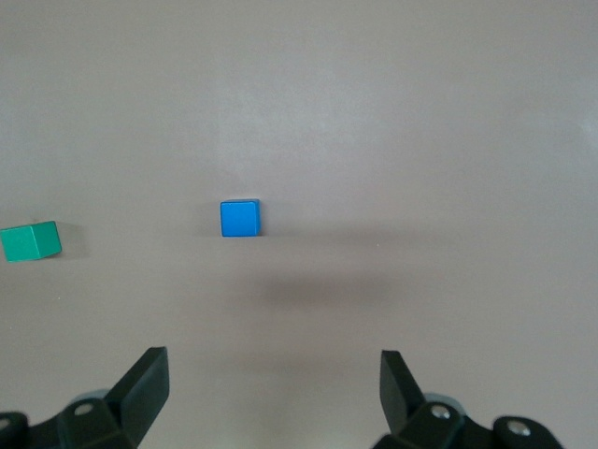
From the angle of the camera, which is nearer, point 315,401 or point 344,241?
point 344,241

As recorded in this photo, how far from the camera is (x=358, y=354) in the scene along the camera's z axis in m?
0.590

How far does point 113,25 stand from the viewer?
0.514 m

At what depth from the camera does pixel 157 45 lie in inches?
20.37

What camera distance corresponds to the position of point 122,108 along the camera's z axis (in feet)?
1.744

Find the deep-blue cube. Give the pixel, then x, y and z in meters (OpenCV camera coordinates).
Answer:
(241,218), at (-0.084, -0.011, 0.509)

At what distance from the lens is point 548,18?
508mm

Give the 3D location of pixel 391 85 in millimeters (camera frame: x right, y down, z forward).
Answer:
(132, -204, 524)

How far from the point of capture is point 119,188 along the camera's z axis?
0.551 metres

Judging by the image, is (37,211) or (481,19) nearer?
(481,19)

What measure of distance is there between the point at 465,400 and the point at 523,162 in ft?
1.308

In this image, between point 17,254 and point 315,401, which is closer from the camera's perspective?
point 17,254

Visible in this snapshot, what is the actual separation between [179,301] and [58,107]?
34.4 centimetres

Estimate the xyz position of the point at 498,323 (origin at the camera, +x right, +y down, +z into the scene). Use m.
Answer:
(0.319, 0.157, 0.580)

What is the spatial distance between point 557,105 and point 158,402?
630mm

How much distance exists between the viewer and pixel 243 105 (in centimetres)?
53.0

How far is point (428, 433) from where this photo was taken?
0.316ft

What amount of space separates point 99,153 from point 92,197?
6.9 cm
